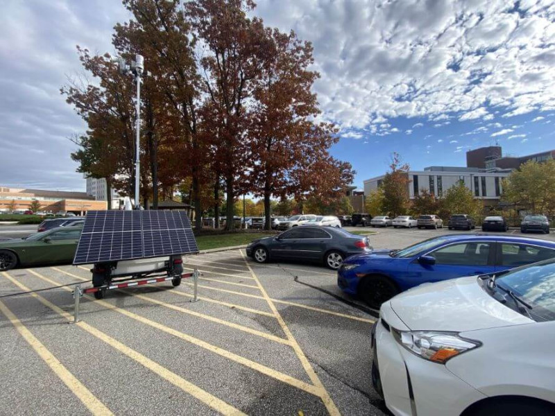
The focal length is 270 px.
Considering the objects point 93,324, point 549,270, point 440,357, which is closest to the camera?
point 440,357

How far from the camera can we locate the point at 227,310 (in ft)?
16.5

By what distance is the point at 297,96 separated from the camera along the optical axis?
19.8m

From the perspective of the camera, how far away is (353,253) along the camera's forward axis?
8.47 meters

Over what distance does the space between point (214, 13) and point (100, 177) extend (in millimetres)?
17263

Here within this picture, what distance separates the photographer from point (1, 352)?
140 inches

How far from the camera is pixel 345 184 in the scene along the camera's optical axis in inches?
1843

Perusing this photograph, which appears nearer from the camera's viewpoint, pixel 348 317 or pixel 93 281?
pixel 348 317

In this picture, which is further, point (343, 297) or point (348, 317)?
point (343, 297)

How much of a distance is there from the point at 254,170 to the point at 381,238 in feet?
34.7

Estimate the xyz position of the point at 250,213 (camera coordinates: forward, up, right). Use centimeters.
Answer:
(7488, -161, -728)

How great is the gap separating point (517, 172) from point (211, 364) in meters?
45.8

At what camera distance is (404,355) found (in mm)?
2059

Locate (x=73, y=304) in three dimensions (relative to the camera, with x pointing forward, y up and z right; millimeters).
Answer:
(5520, -1946, -4108)

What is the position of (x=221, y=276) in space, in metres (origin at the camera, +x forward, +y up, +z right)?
(7.81, -1.96, -1.59)

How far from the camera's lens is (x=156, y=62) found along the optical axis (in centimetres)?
1777

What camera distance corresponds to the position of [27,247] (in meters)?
9.24

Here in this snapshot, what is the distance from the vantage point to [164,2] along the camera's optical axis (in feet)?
58.0

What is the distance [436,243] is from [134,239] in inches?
239

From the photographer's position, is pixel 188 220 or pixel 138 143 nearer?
pixel 188 220

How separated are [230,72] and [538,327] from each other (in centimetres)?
2222

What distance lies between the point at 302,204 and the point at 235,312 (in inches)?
1660

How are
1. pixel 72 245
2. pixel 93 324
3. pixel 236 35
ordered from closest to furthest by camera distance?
pixel 93 324 → pixel 72 245 → pixel 236 35
